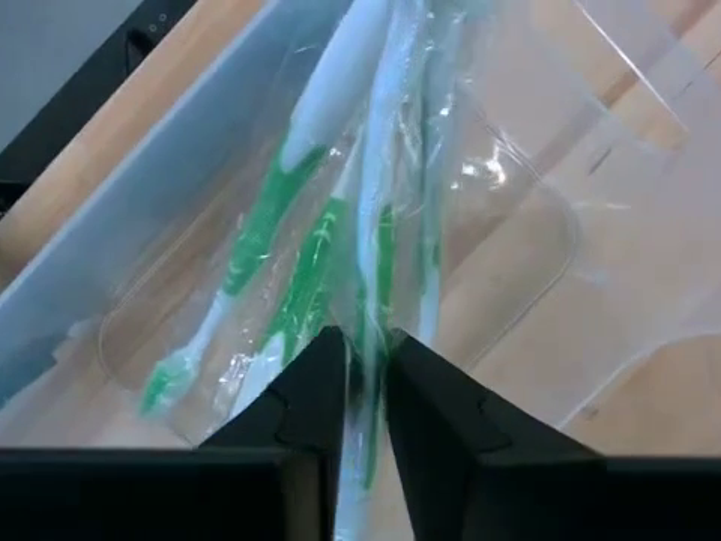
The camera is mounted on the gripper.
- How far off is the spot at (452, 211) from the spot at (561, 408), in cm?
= 9.6
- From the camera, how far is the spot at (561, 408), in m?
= 0.211
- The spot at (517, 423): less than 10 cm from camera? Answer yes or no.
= yes
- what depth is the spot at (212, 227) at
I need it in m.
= 0.182
